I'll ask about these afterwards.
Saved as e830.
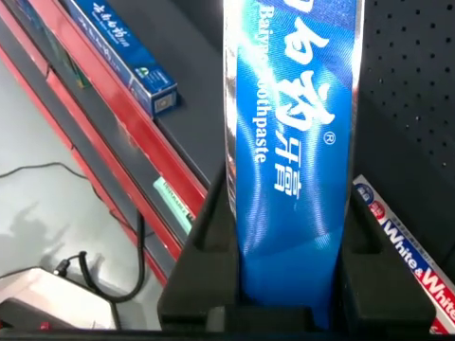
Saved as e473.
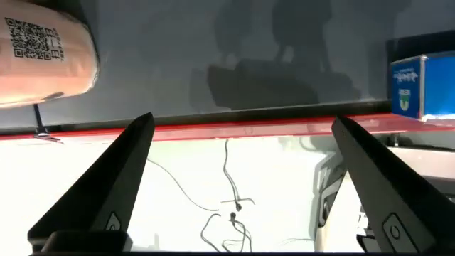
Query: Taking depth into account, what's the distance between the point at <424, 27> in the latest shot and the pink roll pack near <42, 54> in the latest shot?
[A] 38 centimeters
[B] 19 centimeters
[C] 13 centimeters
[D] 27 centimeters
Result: D
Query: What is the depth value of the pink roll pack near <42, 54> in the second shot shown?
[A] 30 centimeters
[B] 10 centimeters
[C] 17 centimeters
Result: C
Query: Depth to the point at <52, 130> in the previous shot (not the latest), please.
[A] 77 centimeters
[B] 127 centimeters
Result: B
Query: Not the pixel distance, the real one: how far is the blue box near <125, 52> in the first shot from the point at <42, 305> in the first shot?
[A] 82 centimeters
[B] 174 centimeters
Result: A
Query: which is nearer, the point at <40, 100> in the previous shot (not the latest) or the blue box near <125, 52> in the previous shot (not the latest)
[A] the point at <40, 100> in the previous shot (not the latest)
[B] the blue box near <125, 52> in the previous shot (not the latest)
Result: B
